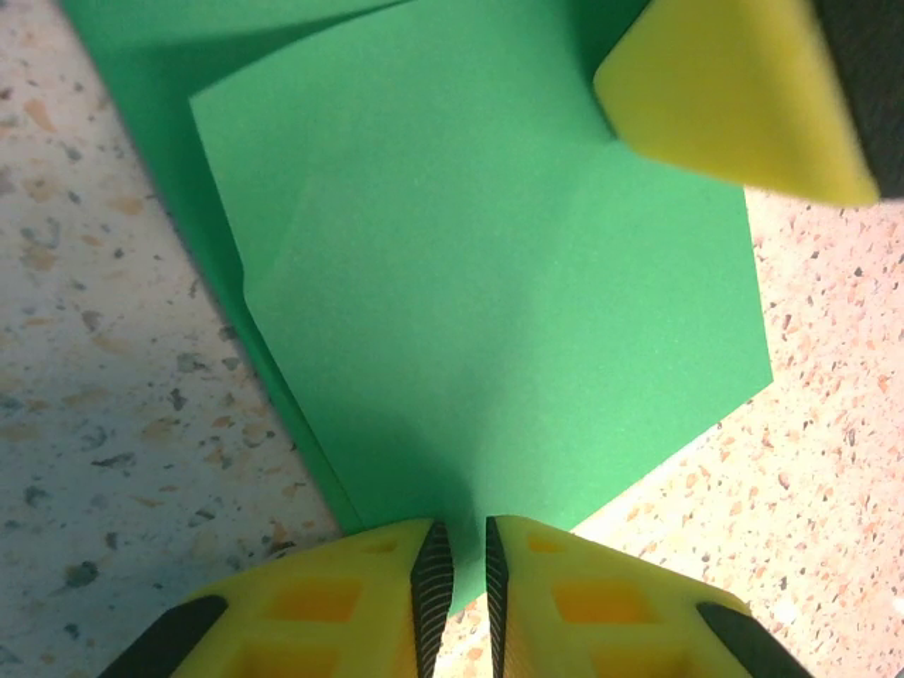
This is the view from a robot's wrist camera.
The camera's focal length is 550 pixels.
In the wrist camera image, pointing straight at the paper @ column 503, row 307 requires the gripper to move up.
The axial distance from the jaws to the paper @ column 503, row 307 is 14 mm.
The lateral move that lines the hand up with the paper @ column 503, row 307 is 7 mm right.
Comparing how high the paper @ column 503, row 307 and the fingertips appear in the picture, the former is higher.
